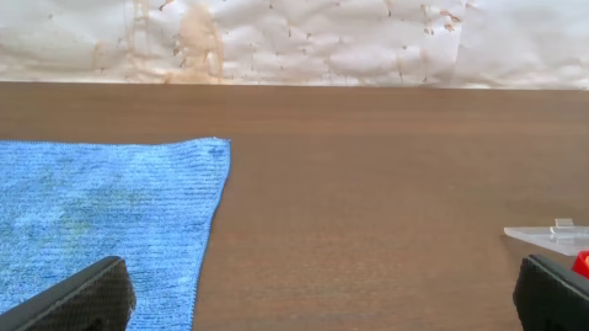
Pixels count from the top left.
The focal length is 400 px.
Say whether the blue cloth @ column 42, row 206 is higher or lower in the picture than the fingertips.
higher

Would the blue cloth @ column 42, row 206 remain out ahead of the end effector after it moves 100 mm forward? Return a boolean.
true

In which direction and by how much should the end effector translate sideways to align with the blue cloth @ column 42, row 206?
259 mm left

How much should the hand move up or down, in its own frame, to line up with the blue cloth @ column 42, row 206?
144 mm down

